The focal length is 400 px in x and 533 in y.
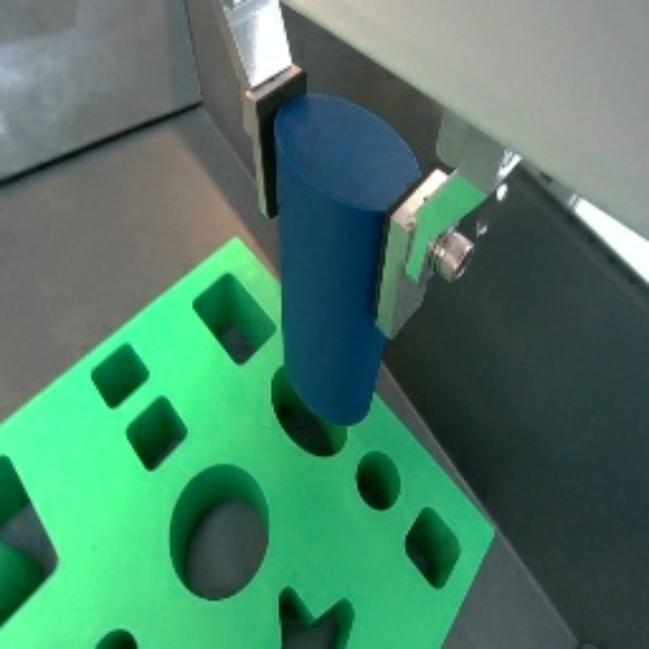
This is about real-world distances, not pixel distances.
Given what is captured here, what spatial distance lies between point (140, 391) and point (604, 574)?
0.945 feet

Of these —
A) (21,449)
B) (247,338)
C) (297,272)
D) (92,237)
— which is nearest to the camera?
(297,272)

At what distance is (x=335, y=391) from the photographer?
0.18 meters

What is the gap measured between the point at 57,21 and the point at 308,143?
381 mm

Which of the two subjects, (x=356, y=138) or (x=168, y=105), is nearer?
(x=356, y=138)

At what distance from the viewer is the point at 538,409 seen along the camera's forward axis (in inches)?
9.51

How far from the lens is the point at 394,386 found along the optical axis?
31.7cm

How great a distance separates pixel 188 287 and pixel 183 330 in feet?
0.09

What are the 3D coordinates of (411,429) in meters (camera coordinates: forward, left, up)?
(0.303, -0.073, -0.061)

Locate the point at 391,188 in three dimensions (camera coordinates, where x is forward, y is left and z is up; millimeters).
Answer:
(128, -24, 33)

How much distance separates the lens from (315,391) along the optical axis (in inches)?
7.12

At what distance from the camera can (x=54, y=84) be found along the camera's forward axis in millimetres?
374

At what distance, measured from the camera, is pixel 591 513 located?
0.757 feet

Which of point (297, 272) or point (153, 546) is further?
point (153, 546)

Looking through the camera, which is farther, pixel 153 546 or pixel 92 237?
pixel 92 237

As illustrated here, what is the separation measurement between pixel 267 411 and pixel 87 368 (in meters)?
0.11

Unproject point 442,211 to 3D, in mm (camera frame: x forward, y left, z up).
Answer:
(109, -34, 23)

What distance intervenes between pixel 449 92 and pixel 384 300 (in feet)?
0.23

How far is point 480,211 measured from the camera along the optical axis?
0.24 meters

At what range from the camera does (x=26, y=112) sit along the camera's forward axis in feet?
1.19

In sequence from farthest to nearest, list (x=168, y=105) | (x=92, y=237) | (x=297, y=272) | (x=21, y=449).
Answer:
(x=168, y=105) → (x=92, y=237) → (x=21, y=449) → (x=297, y=272)

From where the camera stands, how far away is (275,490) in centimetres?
22.2

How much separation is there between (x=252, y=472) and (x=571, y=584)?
0.21 m
